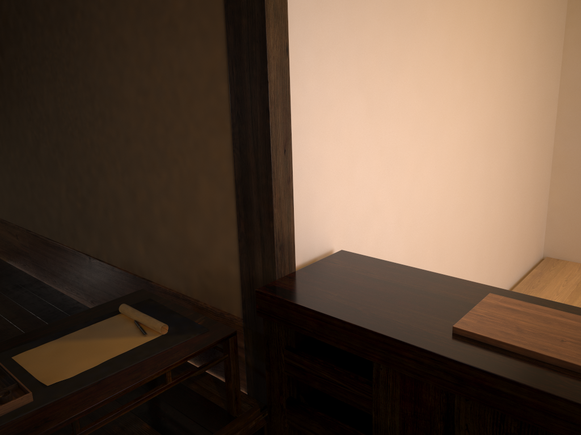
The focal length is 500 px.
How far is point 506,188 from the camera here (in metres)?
3.54

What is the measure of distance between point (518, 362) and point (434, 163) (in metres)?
1.55

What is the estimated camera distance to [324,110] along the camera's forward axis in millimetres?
1861

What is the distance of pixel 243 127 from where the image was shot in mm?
1690

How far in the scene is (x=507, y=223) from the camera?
3.66m

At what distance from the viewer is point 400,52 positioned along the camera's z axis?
2213mm

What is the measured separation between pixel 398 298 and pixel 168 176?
1052 mm

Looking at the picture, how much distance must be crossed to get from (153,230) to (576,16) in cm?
376

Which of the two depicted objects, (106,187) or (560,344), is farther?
(106,187)

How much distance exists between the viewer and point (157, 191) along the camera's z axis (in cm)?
214

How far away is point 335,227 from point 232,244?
0.42 metres

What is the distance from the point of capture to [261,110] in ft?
5.30

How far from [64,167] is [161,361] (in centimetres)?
149

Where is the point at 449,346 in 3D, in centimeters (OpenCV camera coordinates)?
(40, 37, 128)

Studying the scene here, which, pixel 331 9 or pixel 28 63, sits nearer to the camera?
pixel 331 9

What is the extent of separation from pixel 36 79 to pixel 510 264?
3.47 meters

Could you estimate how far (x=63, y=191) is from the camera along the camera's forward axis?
2.75 m

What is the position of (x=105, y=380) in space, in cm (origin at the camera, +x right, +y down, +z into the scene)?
(-56, 54, 152)

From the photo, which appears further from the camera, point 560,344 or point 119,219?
point 119,219

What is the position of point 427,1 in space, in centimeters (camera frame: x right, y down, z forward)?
(63, -93, 233)

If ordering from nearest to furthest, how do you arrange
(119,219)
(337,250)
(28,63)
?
1. (337,250)
2. (119,219)
3. (28,63)

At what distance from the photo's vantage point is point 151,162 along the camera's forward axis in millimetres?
2124

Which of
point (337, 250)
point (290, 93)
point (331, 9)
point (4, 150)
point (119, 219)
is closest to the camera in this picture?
point (290, 93)
